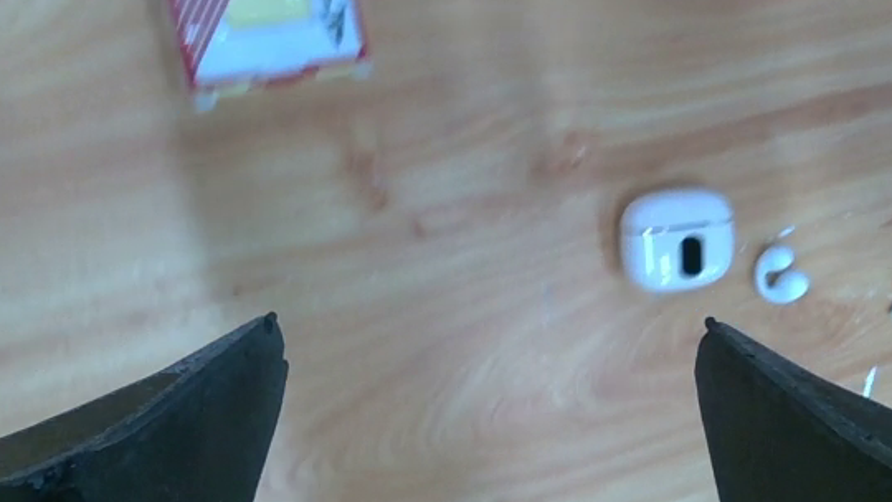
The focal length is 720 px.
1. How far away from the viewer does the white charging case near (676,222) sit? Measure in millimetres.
311 mm
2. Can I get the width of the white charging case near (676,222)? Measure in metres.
0.053 m
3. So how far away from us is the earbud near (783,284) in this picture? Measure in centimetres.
34.9 cm
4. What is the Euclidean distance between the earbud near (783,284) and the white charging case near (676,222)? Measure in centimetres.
7.9 cm
